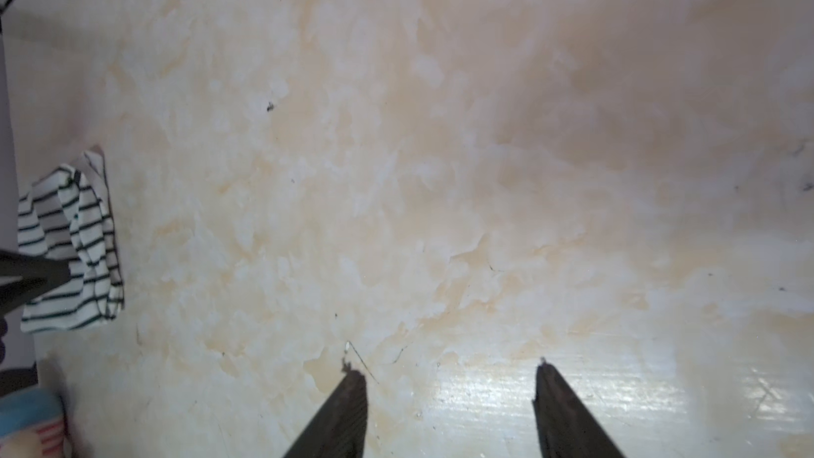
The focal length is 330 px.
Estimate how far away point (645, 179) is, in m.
0.158
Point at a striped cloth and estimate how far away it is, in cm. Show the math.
Location: (65, 223)
Edge pixels: (61, 165), (73, 329)
Apparent size = sqrt((73 - 61)^2 + (329 - 165)^2) = 164 px
Physical size: about 17.1 cm
Distance = focal length * physical size / apparent size = 330 * 17.1 / 164 = 34.4 cm
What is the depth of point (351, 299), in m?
0.233
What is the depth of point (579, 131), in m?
0.169
